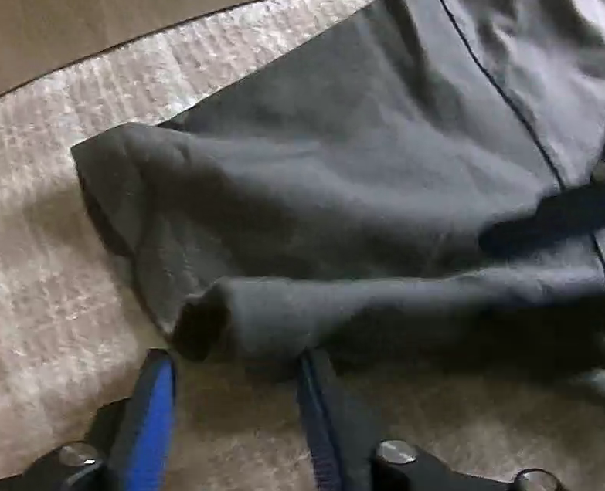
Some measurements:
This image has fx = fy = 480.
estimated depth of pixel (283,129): 15.7 cm
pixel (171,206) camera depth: 14.9 cm
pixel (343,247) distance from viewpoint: 14.4 cm
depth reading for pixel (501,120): 16.6 cm
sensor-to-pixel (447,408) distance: 15.3 cm
